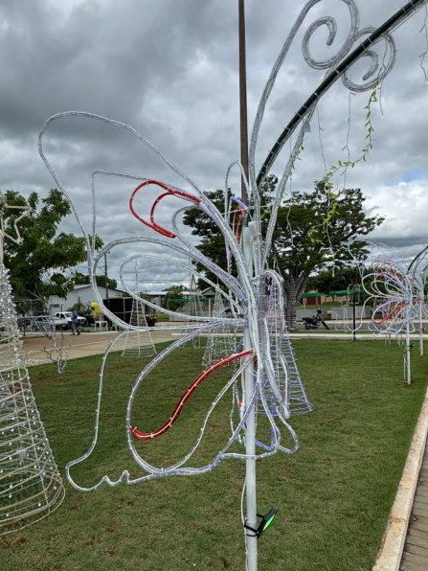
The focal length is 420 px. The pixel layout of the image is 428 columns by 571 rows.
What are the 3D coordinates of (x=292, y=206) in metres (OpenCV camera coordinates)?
(2.85, -2.86, 15.30)

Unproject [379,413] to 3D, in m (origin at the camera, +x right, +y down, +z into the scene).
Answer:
(2.41, 1.87, 6.11)

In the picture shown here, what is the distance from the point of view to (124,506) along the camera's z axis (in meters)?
3.49

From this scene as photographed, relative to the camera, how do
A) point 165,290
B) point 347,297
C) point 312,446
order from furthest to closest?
point 347,297
point 312,446
point 165,290

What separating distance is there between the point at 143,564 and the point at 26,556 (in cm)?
86

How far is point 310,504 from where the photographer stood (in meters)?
3.47

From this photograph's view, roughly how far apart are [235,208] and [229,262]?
1.42 ft

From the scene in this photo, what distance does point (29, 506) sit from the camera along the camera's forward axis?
3.54 metres

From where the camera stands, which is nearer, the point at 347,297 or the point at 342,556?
the point at 342,556

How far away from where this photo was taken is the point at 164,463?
14.2ft

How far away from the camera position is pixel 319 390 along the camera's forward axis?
25.5 feet

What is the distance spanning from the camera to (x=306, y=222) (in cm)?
1426

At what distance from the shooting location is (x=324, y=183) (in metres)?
1.80

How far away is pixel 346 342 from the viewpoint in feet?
54.6

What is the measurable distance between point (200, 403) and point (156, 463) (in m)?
2.77

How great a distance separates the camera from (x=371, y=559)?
8.95 feet

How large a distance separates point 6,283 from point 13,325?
1.49 ft

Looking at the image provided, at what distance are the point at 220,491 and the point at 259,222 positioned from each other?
9.52 ft

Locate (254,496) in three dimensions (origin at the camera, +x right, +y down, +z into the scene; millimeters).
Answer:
(168, 895, 1752)

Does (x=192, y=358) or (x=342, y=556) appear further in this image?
(x=192, y=358)

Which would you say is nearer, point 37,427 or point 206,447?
point 37,427

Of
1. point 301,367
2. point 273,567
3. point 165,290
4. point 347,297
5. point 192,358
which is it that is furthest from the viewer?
point 347,297

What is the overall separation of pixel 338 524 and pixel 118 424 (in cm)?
353
